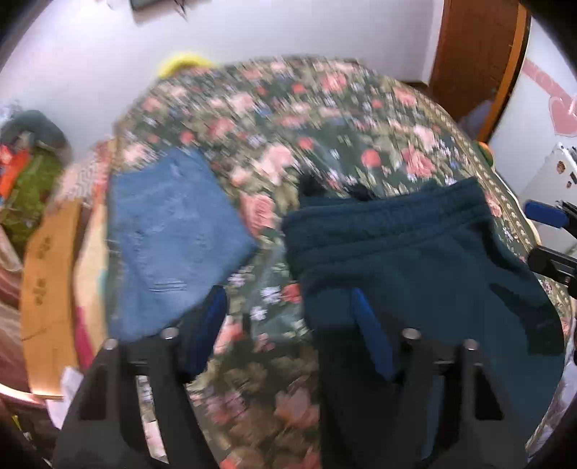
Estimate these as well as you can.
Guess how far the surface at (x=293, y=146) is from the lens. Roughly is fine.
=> 252 millimeters.
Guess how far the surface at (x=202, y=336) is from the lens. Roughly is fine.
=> 76 millimeters.
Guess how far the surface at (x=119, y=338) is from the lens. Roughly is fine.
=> 194 millimeters.
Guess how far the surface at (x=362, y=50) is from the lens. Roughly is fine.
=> 1172 millimeters.
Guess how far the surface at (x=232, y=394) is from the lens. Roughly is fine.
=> 128 millimeters.
